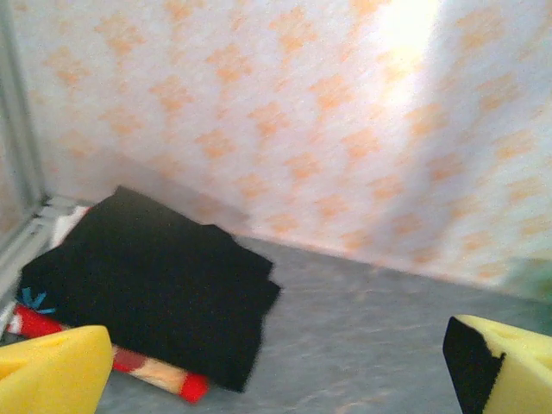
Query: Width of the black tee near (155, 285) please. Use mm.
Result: roughly 263 mm
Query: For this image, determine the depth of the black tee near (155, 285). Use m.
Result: roughly 0.408 m
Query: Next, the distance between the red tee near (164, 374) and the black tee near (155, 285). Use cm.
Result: roughly 10.1 cm
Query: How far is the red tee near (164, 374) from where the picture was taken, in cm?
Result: roughly 37.8 cm
